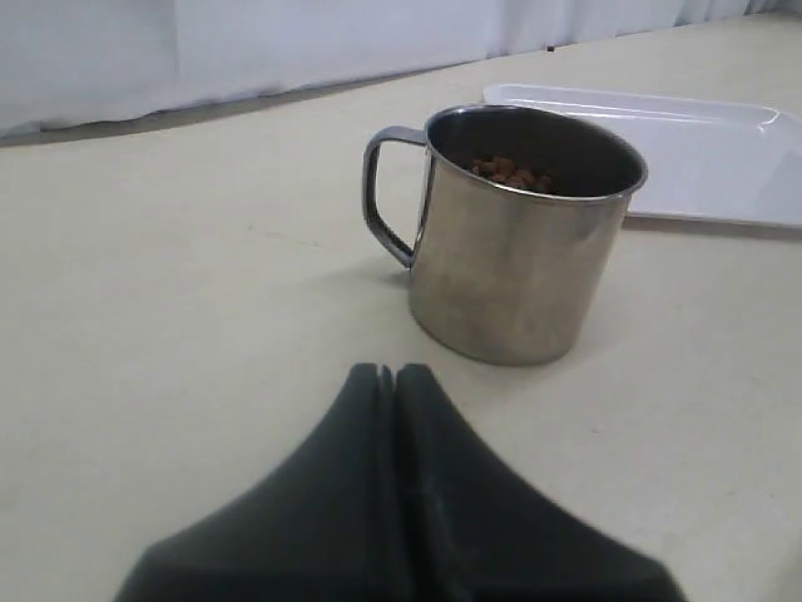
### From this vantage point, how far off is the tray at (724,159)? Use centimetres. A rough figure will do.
43 cm

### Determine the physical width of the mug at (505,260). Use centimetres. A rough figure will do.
10 cm

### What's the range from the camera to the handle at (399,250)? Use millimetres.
266 mm

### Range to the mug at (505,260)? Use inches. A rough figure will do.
8 in

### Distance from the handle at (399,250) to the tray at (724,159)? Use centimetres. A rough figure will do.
29 cm

